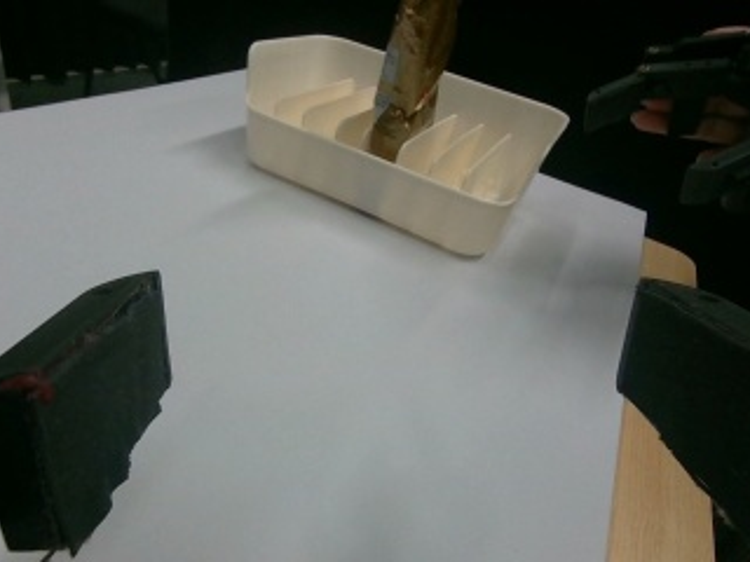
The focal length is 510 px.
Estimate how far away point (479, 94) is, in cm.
43.1
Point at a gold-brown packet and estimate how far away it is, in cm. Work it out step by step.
Pixel: (408, 71)
Opposite edges: (383, 70), (438, 84)
Apparent size = sqrt((438 - 383)^2 + (84 - 70)^2) = 57 px
True size: about 4.1 cm
Depth = focal length * true size / apparent size = 510 * 4.1 / 57 = 36.7 cm
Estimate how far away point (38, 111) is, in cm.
43.1
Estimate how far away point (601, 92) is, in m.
0.319
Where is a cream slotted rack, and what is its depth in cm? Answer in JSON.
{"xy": [460, 216], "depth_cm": 34.9}
